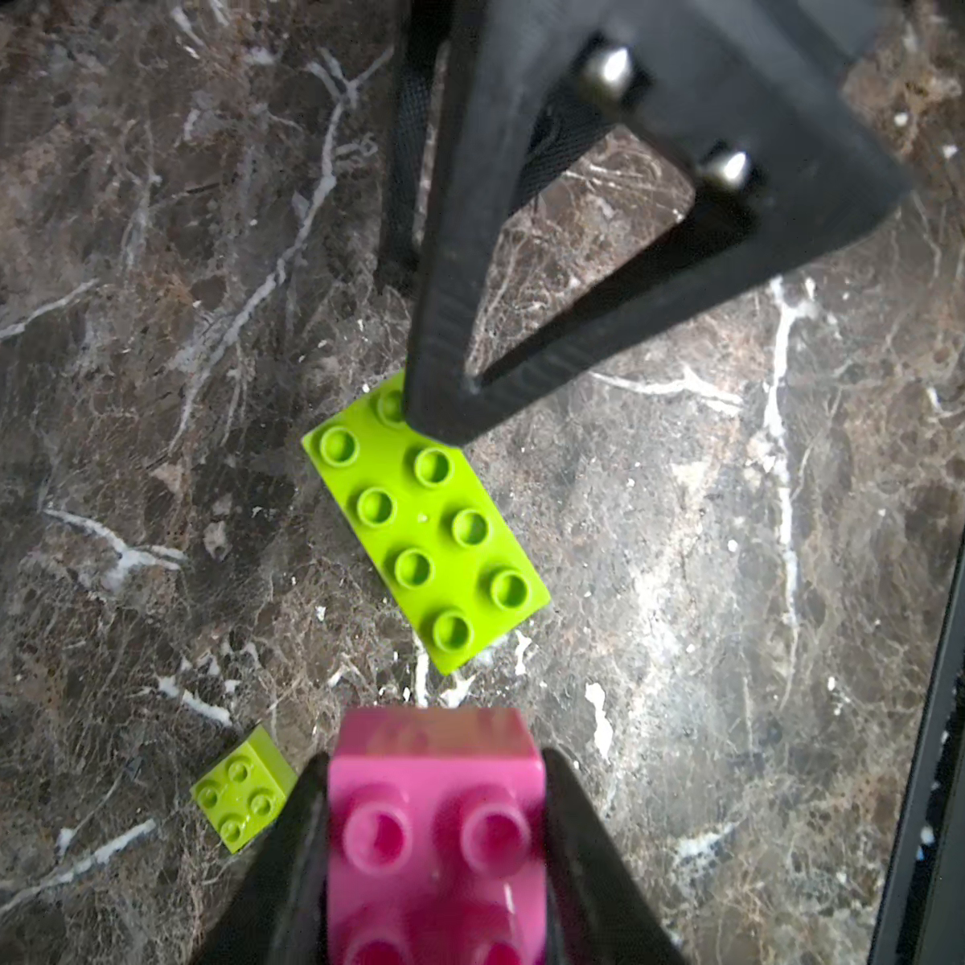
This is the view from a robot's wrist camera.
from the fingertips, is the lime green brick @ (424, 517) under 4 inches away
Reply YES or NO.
YES
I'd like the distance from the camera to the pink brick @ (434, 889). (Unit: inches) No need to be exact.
3 inches
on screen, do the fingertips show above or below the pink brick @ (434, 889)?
above
